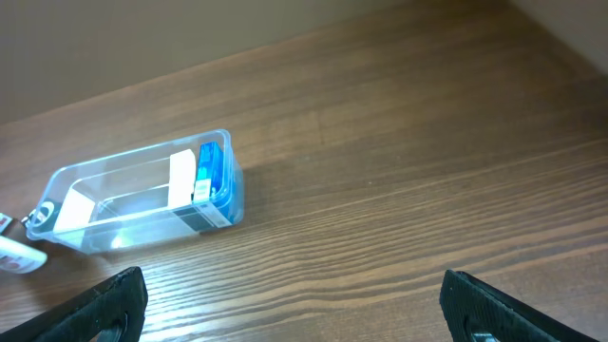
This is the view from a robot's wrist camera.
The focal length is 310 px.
pixel (x=177, y=101) distance to camera:
72.9 centimetres.
pixel (x=465, y=313) distance to camera:
8.4 centimetres.
pixel (x=459, y=125) distance to camera:
51.8 centimetres.
pixel (x=291, y=106) distance to camera:
63.2 centimetres.
pixel (x=45, y=174) distance to camera:
67.8 centimetres.
pixel (x=35, y=70) distance to camera:
74.2 centimetres.
pixel (x=507, y=275) depth value:
37.5 centimetres.
